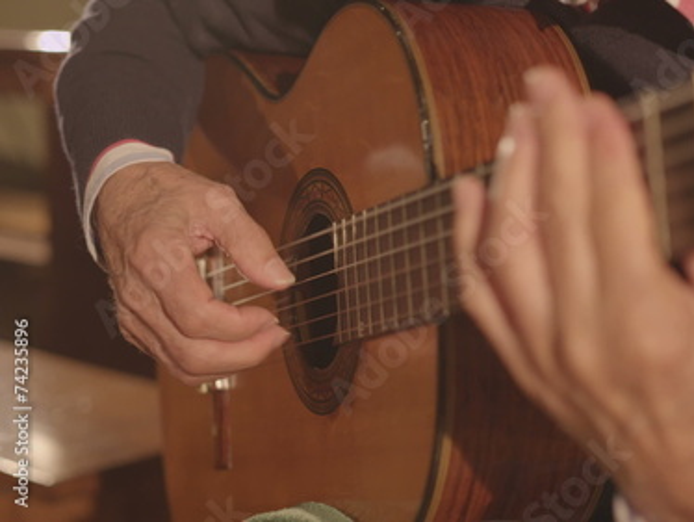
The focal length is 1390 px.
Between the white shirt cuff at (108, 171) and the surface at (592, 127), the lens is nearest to the surface at (592, 127).
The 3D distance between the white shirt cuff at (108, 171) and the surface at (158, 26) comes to 12.6 cm.
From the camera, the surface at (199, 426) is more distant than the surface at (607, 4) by 19.3 cm.
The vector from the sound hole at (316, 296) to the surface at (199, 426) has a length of 20.9 cm.
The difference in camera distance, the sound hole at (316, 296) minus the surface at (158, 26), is -18.1 cm.
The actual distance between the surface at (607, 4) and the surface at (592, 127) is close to 20.7 cm.
